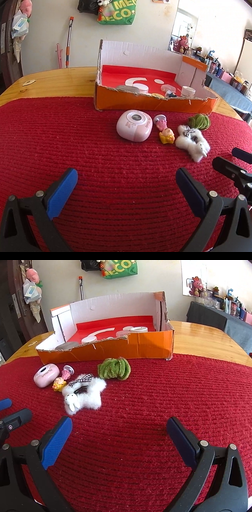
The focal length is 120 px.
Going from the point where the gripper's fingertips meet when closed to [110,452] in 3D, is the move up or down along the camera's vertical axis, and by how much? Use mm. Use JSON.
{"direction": "down", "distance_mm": 27}

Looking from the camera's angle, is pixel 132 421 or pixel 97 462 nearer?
pixel 97 462

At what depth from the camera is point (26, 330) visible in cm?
66.5

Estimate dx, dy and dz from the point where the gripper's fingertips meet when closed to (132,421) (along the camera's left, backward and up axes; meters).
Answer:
(-0.014, 0.006, -0.001)

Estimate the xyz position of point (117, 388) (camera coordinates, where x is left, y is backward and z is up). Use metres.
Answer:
(0.011, -0.159, -0.003)

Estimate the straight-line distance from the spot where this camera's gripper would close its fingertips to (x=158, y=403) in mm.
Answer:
48

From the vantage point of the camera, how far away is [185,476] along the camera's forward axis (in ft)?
0.249

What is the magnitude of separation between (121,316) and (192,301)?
1074 mm

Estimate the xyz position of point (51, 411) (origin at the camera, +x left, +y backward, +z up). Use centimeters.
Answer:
(9.9, -13.7, -3.4)

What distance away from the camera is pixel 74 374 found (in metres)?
0.189

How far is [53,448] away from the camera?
0.064 m

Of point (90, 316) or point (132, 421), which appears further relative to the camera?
point (90, 316)

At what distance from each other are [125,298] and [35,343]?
1.379 feet

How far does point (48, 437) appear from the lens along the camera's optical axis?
66 millimetres

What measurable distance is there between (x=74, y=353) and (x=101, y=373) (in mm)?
75

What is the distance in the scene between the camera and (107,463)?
93mm

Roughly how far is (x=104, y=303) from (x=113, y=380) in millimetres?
278

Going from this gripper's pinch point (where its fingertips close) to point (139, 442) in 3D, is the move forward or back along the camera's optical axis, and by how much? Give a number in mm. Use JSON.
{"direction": "back", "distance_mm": 23}

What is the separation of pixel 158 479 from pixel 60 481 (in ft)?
0.298

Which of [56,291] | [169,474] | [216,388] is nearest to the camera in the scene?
[169,474]

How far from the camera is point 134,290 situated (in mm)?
918

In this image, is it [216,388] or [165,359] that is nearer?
[216,388]

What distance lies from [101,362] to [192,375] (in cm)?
15.3

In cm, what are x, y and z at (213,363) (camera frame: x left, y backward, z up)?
(-16.7, -18.0, 4.2)

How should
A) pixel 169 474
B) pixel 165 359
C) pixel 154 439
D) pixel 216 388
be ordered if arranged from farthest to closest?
1. pixel 165 359
2. pixel 216 388
3. pixel 154 439
4. pixel 169 474

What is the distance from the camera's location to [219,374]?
0.530 feet

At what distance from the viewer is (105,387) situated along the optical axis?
0.521 ft
